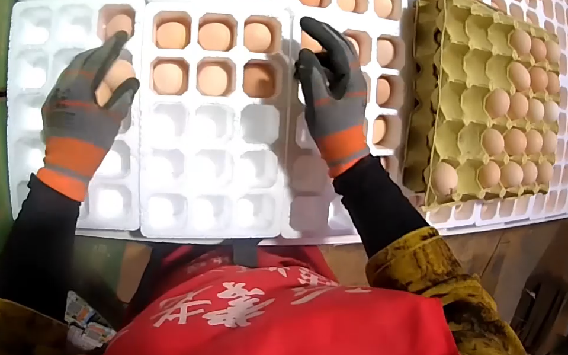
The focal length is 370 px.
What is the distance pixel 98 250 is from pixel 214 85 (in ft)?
2.040

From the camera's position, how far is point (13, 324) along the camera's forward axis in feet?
0.783

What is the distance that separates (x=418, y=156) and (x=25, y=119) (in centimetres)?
54.4

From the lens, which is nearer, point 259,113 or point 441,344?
point 441,344

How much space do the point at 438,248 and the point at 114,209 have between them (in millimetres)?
417

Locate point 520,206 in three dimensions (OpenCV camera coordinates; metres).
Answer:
(0.501, 0.074, 0.650)

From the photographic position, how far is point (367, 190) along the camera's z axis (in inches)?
15.11

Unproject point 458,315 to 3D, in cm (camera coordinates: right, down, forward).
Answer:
(15.9, 12.5, 28.5)

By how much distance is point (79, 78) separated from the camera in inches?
11.59

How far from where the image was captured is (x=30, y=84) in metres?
0.377

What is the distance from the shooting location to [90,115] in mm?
305

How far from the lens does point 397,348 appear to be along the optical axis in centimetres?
21.0

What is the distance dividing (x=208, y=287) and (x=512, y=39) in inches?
20.91

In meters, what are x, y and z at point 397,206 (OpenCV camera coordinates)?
(0.122, 0.032, 0.380)

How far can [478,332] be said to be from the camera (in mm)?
272

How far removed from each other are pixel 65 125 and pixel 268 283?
244 millimetres

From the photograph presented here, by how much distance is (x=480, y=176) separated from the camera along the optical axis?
19.11 inches

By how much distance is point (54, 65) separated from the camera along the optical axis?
36.8 centimetres

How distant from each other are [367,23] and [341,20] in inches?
1.61
